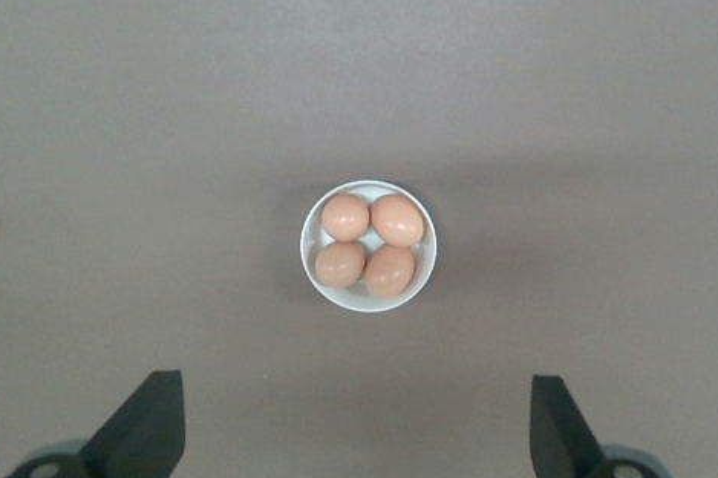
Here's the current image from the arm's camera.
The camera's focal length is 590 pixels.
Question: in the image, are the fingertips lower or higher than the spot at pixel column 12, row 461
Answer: higher

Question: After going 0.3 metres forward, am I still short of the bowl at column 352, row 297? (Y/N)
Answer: Y

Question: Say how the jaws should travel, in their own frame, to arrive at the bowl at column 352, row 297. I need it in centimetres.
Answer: left by 3.0 centimetres, down by 9.4 centimetres, forward by 36.0 centimetres

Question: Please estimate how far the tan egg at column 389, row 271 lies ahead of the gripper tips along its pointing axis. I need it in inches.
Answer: 13.8 inches

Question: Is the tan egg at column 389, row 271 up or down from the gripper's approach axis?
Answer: down

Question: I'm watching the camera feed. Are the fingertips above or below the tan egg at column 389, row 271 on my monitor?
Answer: below

